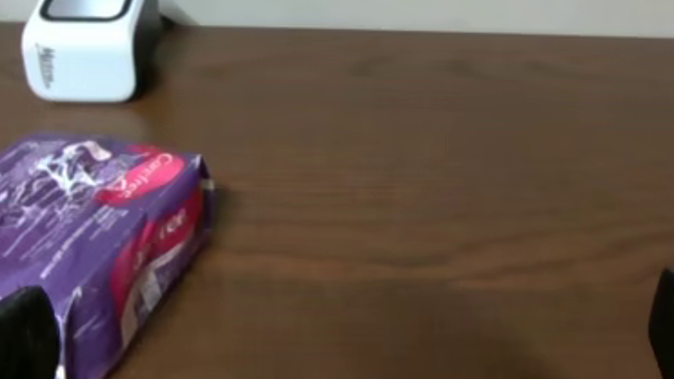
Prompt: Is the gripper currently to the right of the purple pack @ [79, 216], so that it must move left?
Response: yes

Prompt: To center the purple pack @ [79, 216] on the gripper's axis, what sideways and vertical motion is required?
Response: The alignment correction needed for the purple pack @ [79, 216] in the gripper's frame is 12.4 cm left and 8.5 cm down.

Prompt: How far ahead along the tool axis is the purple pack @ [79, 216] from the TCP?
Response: Only counting the approach direction, the purple pack @ [79, 216] is forward of the fingertip plane by 15.8 cm.

